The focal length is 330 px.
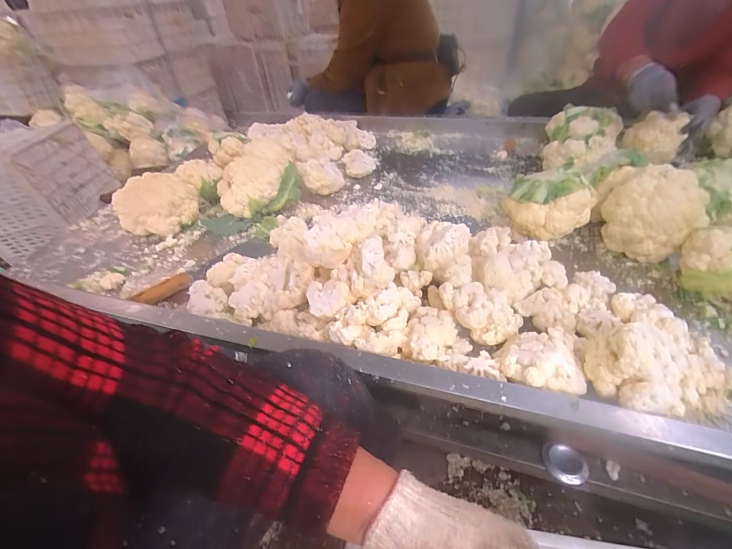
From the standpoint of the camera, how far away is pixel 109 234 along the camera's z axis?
837 millimetres

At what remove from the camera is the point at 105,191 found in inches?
47.41

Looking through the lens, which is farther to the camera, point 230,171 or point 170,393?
point 230,171

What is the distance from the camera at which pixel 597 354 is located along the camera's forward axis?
42.5 cm

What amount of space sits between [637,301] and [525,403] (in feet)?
0.941

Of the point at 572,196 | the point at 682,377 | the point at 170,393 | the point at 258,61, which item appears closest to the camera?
the point at 170,393

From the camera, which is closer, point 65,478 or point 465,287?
point 65,478

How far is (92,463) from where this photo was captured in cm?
21.0

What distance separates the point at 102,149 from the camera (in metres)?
1.451

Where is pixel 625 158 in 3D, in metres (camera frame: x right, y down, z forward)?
(0.531, -0.239, 0.682)

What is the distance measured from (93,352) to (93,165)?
1310 mm

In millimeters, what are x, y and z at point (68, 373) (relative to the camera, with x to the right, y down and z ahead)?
(-184, 61, 205)

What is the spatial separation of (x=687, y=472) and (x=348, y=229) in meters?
0.609

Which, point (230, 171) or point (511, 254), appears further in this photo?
point (230, 171)

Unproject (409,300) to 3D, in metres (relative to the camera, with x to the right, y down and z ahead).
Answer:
(0.073, 0.043, 0.561)

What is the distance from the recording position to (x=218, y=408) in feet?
0.940

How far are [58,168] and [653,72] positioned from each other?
1.672 meters

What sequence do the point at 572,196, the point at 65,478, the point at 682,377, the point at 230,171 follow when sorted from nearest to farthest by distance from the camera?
the point at 65,478 < the point at 682,377 < the point at 572,196 < the point at 230,171

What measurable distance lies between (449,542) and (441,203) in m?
0.740

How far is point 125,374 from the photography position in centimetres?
24.3

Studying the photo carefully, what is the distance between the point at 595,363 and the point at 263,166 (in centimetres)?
77.5

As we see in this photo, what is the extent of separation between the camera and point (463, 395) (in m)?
0.409

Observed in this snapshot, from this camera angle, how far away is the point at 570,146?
812 millimetres
